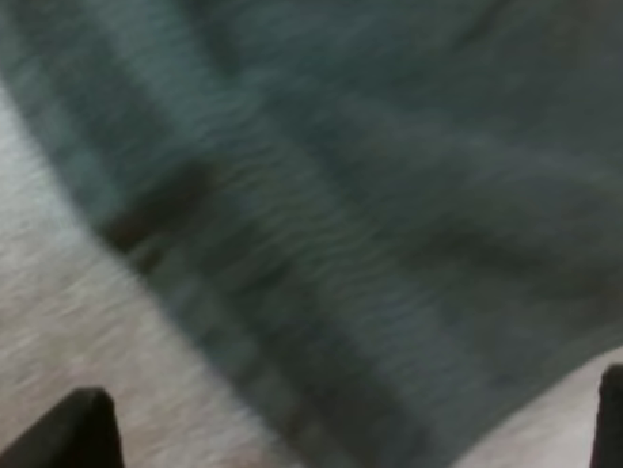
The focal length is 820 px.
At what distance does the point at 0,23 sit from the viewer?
11.77 inches

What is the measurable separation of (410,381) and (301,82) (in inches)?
4.49

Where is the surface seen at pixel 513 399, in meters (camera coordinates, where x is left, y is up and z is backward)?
(-0.071, -0.058, -0.290)

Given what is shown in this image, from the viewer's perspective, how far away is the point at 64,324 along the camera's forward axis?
0.29 m

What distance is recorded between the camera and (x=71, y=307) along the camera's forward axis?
28.9cm

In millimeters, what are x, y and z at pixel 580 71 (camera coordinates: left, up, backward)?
(-98, 60, -302)

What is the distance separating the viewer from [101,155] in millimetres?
295

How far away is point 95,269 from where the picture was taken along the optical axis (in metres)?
0.29

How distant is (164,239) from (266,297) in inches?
1.63

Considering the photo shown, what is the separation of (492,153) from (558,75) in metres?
0.04

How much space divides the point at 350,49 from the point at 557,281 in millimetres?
112

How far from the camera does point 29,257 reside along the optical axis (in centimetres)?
29.0

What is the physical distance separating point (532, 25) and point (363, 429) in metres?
0.16

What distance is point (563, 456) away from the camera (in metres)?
0.29

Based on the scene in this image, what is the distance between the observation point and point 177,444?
0.28 metres

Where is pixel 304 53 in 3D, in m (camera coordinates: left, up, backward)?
(0.002, 0.066, -0.300)

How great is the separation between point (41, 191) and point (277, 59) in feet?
0.32

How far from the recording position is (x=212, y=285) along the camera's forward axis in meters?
0.29
